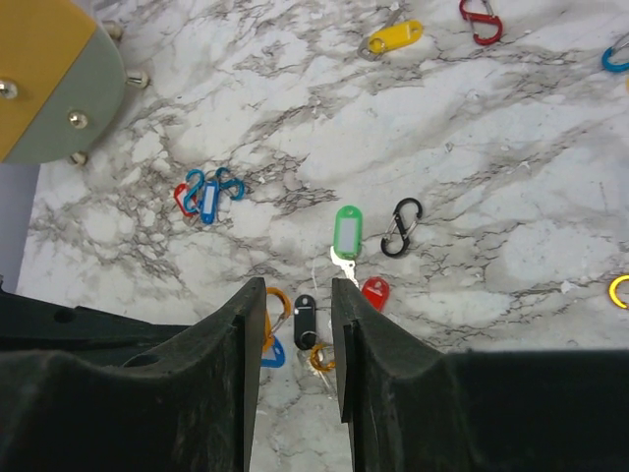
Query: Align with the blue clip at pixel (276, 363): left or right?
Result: Left.
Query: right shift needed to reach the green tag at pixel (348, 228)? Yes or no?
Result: Yes.
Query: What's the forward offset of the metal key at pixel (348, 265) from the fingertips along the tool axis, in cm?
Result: 11.4 cm.
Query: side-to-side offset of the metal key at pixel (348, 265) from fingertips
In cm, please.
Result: Right: 3.6 cm.
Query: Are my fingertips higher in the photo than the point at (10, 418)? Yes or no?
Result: Yes.
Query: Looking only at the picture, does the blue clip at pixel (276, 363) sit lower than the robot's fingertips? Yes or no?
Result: Yes.
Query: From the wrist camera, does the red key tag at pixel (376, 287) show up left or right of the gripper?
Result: Right.
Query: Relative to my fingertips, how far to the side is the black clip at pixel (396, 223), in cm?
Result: Right: 7.4 cm.
